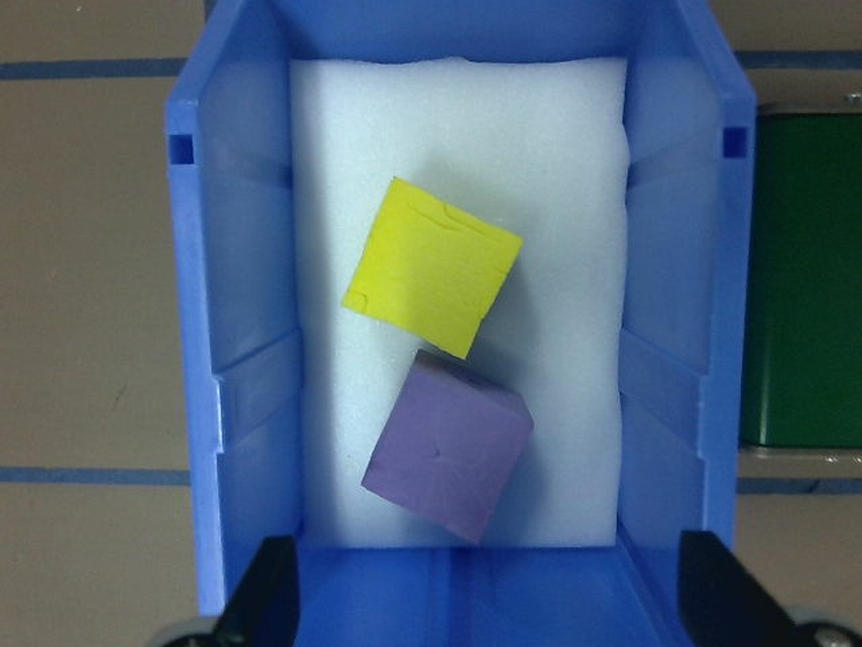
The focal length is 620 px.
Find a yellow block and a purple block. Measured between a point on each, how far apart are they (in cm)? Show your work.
Yellow block: pixel (433, 266), depth ~ 26.6 cm
Purple block: pixel (449, 446), depth ~ 27.4 cm
Offset across the image ~ 7.9 cm
Depth offset = 27.4 - 26.6 = 0.8 cm
Total distance = sqrt(offset across the image**2 + depth offset**2) = sqrt(7.9**2 + 0.8**2) = 7.9 cm
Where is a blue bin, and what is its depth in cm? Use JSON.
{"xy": [230, 339], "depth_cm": 24.8}
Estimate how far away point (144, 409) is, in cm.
37.7
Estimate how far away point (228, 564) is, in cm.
24.4
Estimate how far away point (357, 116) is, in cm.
31.7
